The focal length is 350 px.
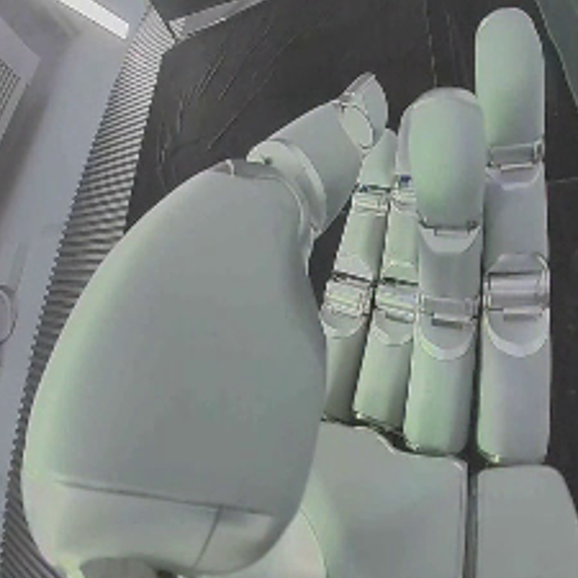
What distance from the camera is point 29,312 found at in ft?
4.25

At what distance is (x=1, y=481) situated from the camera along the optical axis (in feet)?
3.68

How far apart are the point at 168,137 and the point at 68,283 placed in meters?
0.62

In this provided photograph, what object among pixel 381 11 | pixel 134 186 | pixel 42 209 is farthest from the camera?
pixel 42 209

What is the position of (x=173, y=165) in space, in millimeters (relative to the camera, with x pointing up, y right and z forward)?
(325, -391, 1092)

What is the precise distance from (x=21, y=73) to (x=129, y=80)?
883 millimetres

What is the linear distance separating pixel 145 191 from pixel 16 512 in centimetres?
112.5

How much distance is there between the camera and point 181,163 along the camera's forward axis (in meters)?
1.07

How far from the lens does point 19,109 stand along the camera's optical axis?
1.59 metres

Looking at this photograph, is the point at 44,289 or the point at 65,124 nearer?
the point at 44,289

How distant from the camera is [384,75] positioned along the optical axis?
2.637 feet

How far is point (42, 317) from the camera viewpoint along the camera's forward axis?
1.25 meters

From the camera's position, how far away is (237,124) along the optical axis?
39.37 inches

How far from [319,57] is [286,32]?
0.623 ft

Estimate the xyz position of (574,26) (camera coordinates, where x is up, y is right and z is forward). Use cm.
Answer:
(16.4, 24.2, 19.6)

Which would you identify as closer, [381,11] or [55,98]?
[381,11]

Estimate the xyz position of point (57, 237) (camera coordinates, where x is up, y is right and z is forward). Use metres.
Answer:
(0.155, -1.046, 1.358)

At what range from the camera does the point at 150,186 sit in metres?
1.12

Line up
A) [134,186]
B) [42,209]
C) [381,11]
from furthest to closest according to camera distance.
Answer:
[42,209] > [134,186] > [381,11]

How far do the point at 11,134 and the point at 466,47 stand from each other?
2.29 m

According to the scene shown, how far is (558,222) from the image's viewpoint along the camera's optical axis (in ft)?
1.90

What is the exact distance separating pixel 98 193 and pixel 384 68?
1.16m

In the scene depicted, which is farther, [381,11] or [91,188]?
[91,188]
